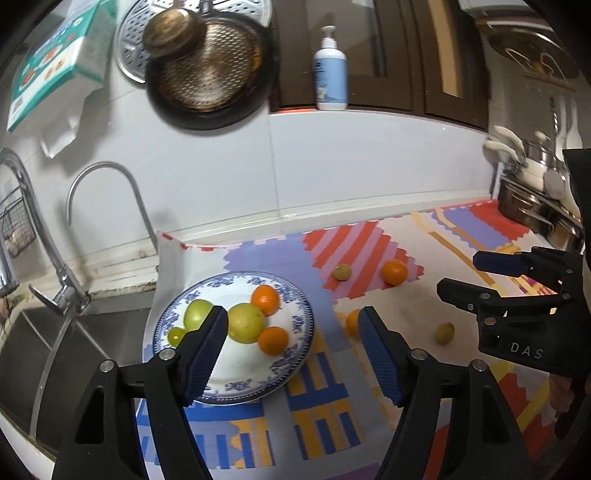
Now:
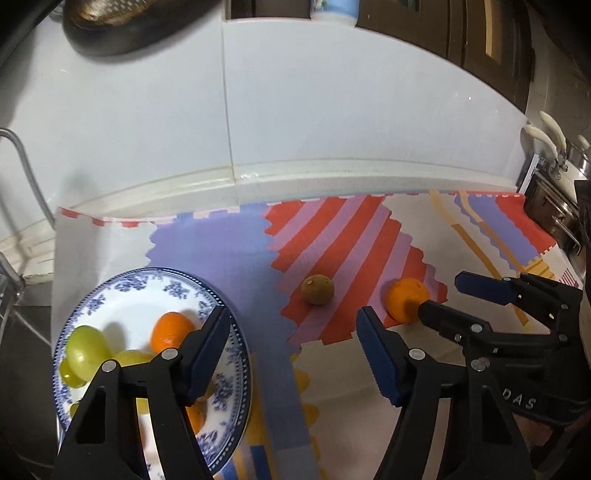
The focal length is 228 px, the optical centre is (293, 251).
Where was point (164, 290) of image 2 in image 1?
[248, 282]
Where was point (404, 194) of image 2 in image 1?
[392, 218]
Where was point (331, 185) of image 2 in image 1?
[342, 218]
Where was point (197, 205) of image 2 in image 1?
[255, 235]
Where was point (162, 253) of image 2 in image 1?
[237, 265]
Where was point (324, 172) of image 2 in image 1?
[336, 210]
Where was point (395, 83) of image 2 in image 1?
[375, 143]
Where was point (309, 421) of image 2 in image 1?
[348, 336]
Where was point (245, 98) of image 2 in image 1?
[285, 166]
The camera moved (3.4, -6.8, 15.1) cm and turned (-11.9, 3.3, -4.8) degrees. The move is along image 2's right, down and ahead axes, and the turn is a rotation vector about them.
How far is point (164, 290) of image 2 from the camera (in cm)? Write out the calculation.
Same point in image 1: (248, 282)
Lens distortion: too large to triangulate
Depth ≈ 19.5 cm
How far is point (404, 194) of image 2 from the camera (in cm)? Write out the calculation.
Same point in image 1: (392, 218)
Lens distortion: too large to triangulate
Depth ≈ 32.5 cm
